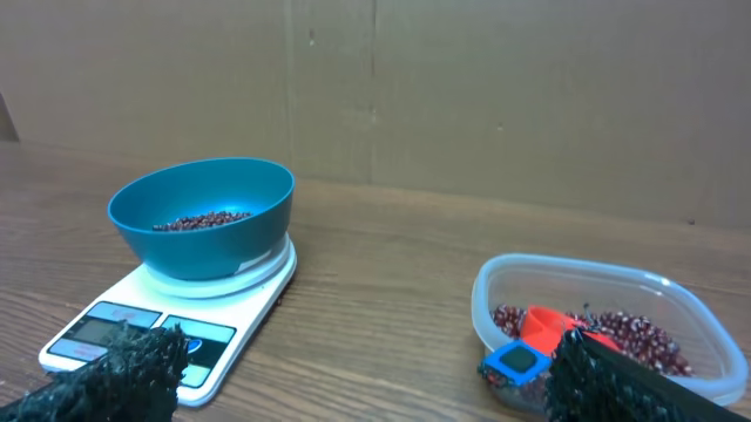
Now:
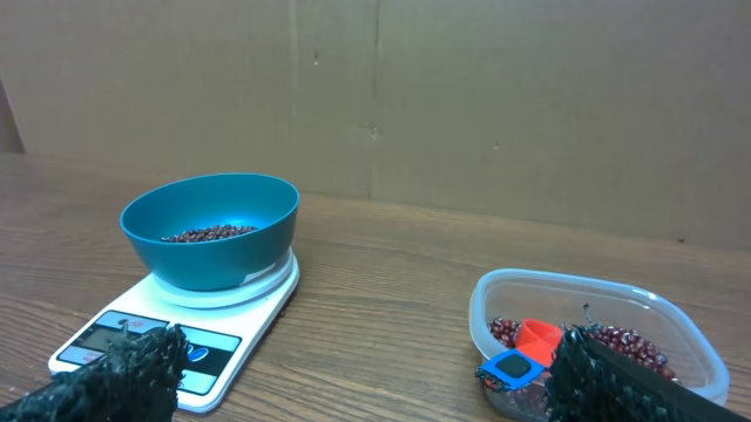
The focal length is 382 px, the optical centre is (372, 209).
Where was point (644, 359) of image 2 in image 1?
[655, 347]
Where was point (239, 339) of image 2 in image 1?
[234, 329]
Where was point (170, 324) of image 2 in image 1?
[163, 315]
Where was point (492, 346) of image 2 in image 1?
[495, 337]
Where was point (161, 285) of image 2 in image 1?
[153, 275]
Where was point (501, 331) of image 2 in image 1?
[505, 318]
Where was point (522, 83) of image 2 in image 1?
[528, 59]
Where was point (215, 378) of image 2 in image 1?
[209, 370]
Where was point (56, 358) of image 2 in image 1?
[47, 351]
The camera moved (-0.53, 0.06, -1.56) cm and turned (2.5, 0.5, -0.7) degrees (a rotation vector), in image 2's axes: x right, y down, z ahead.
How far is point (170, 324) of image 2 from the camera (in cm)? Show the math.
Same point in image 1: (163, 315)
Lens distortion: small
With the camera's turn undone = (163, 315) rotated by (-2.5, -0.5, 0.7) degrees = (154, 331)
Disparity in x = 154 − 170 = -16 px
Pixels from centre = 154 − 372 = -218 px
Depth = (focal length × move right − pixels from centre × move ahead) ÷ disparity = (382 × (-0.53) − (-218) × (-1.56)) ÷ (-16) = (-202.46 − 340.08) ÷ (-16) = -542.54 ÷ (-16) = 33.9 cm
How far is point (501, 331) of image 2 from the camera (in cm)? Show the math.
Same point in image 1: (505, 318)
Lens distortion: small
With the camera's turn undone = (505, 318) rotated by (-2.5, -0.5, 0.7) degrees = (502, 338)
Disparity in y = 338 − 331 = 7 px, too small to triangulate
Depth ≈ 33.2 cm
